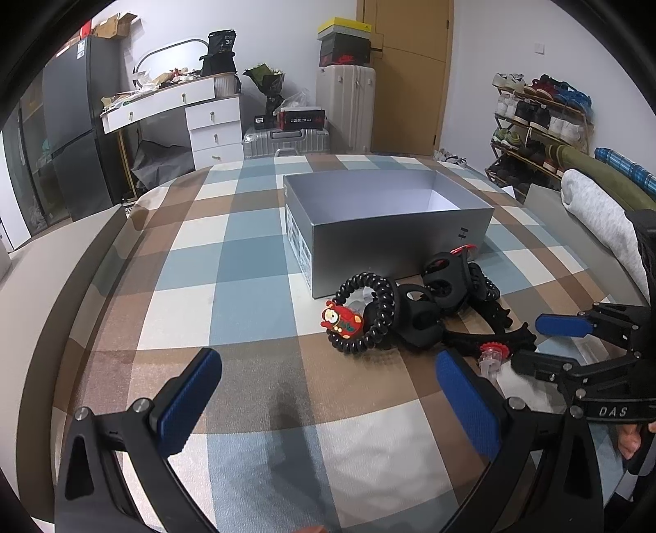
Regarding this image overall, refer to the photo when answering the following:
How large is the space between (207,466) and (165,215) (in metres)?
0.321

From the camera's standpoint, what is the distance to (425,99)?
67.38 inches

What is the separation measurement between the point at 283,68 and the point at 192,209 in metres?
1.769

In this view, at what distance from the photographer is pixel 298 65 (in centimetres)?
133.7

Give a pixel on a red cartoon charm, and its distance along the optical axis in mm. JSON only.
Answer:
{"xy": [340, 321], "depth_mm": 156}

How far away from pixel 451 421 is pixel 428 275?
0.105 meters

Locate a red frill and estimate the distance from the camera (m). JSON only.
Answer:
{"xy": [502, 349], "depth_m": 0.140}

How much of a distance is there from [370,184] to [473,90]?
219.5 cm

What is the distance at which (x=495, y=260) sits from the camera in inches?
9.68

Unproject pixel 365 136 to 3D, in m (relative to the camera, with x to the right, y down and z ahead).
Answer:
(0.237, -0.927, 1.432)

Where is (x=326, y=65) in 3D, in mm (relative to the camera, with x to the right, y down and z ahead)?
(-12, -1421, 1221)

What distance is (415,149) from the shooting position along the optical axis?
205.0cm

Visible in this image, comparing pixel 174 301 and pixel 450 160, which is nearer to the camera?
pixel 174 301

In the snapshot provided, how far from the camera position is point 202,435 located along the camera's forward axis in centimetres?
11.2

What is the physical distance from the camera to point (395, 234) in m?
0.175

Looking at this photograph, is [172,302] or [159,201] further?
[159,201]

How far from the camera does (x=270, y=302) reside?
7.49 inches

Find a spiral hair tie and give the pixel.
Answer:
[365, 311]

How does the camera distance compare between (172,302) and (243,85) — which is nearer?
(172,302)

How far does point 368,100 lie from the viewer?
1.267 metres

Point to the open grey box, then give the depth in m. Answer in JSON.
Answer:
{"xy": [385, 222], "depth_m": 0.166}
